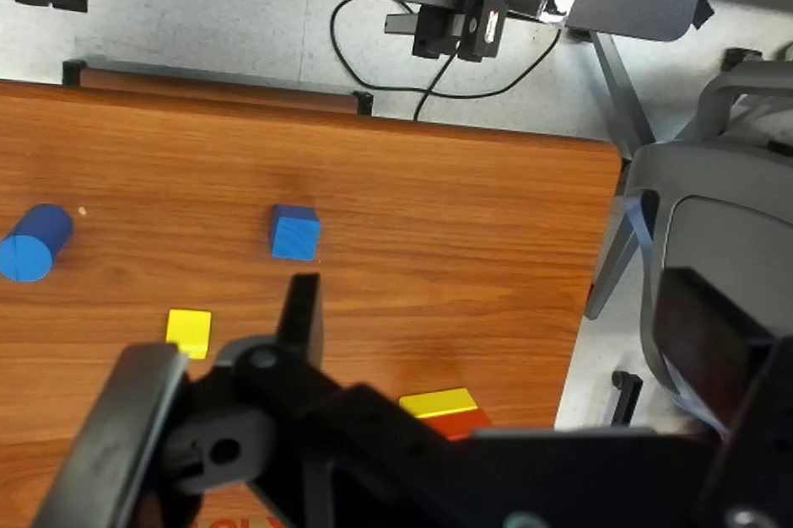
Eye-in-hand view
**Question:** If the blue cylinder at (25, 255) started tipping sideways toward the plain orange block at (472, 417), which side of the blue cylinder at (25, 255), left or right as the camera sees it, would need a brace?
**Answer:** Right

**Question:** In the camera image, is it false that the plain orange block at (472, 417) isn't on the blue cube at (295, 223)'s right?
**Answer:** Yes

**Question:** Sweeping upward from the bottom border of the picture, would the blue cylinder at (25, 255) be reached after the plain orange block at (472, 417)?
**Answer:** Yes

**Question:** Taking error as where the robot ended minus where it should be, in image x increasing rightward: if it should be at the blue cylinder at (25, 255) but ended at the blue cube at (295, 223), is the error negative or positive?
**Answer:** Positive

